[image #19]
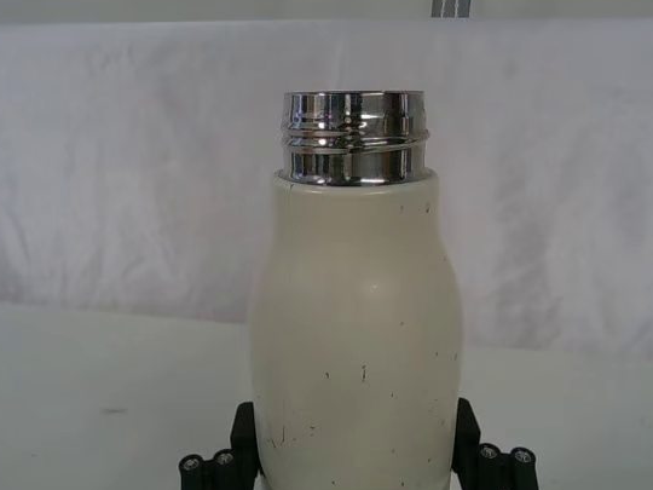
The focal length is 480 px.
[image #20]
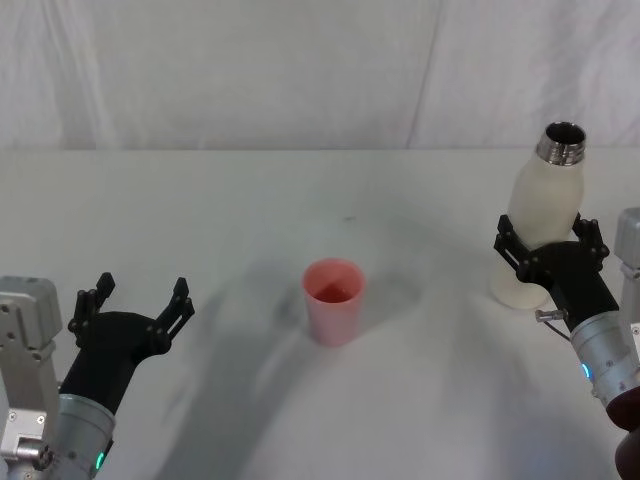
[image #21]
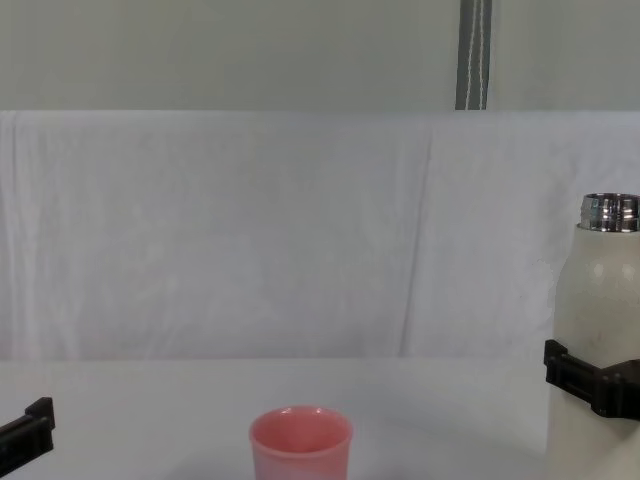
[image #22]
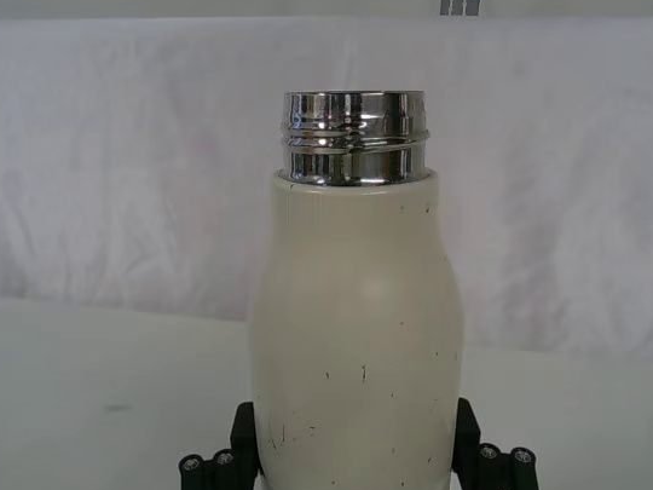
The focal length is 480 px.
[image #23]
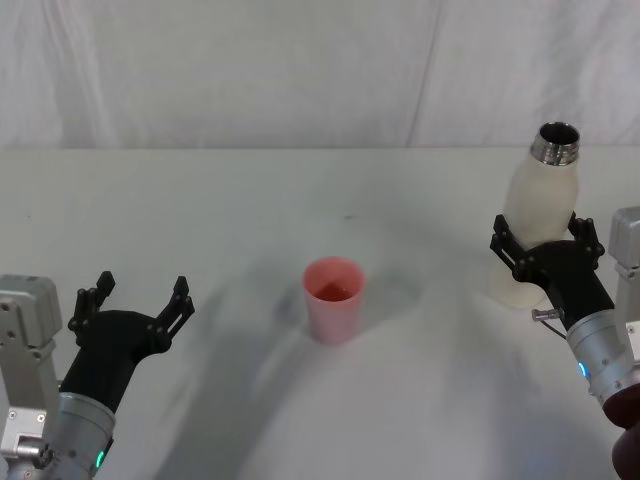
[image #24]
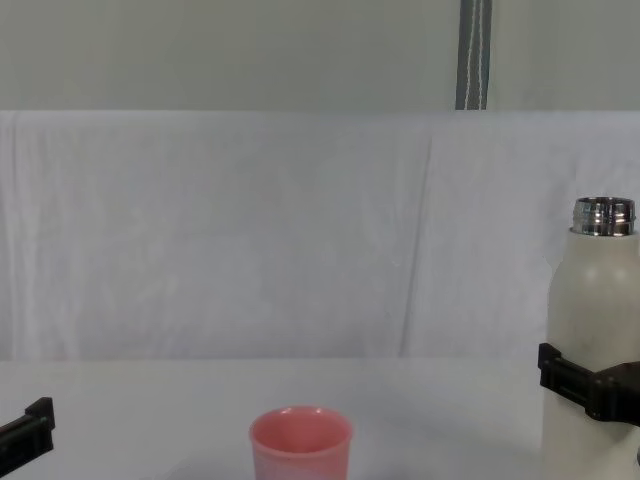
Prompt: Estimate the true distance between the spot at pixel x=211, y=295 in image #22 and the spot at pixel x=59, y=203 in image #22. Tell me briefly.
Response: Approximately 220mm.

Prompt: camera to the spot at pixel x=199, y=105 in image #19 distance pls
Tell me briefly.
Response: 520mm, roughly.

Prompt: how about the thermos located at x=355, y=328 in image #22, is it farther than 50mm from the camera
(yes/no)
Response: yes

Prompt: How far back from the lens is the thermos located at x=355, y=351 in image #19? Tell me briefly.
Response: It's 118mm away.

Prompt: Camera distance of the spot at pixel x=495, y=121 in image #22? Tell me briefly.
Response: 465mm, roughly.

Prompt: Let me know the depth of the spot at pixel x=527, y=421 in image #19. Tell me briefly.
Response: Approximately 349mm.

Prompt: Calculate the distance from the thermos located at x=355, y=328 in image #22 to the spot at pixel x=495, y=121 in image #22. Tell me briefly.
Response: It comes to 407mm.

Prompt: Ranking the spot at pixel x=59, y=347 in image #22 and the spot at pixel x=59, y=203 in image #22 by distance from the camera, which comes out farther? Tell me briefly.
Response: I think the spot at pixel x=59, y=203 in image #22.

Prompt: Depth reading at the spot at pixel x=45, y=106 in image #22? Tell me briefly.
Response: 559mm, roughly.

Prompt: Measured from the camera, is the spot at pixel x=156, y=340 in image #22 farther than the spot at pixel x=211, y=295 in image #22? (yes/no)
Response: no

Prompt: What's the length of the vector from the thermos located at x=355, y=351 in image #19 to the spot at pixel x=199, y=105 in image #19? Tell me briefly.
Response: Roughly 461mm.

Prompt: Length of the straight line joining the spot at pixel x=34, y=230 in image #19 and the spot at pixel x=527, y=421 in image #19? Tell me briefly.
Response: Close to 596mm.

